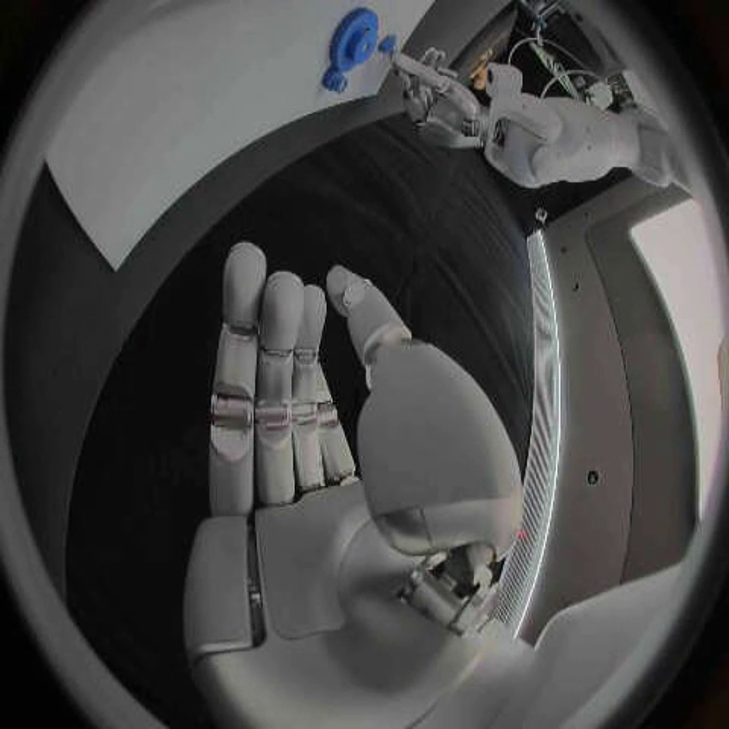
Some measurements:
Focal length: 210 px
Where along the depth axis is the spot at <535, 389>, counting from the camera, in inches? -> I'd estimate 51.9 in.
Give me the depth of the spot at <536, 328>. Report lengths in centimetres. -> Around 147.2 cm.
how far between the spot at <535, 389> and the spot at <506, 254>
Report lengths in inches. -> Roughly 37.2 in.
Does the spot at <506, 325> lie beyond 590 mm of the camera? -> yep
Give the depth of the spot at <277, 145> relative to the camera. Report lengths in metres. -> Around 0.170 m.
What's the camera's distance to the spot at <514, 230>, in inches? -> About 65.1 in from the camera.
